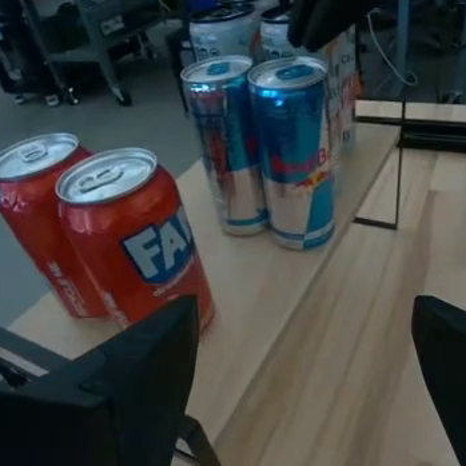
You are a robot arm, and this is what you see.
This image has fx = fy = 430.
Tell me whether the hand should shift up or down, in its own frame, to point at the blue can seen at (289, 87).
In the gripper's frame, the vertical direction toward the blue can seen at (289, 87) is up.
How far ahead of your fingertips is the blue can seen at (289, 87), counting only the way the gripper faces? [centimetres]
The approach depth from the fingertips to the blue can seen at (289, 87) is about 17.9cm.
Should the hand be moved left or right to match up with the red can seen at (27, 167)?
Measured against the claw, the red can seen at (27, 167) lies left.
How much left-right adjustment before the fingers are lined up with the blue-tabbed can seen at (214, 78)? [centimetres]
The lateral move that lines the hand up with the blue-tabbed can seen at (214, 78) is 5.3cm left.
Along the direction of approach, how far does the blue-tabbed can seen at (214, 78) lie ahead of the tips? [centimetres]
Looking down the gripper's axis, the fingertips are behind the blue-tabbed can seen at (214, 78) by 21.2cm.
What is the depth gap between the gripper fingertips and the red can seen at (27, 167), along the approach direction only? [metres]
Counting only the direction the gripper points, the red can seen at (27, 167) is ahead of the jaw tips by 0.148m.
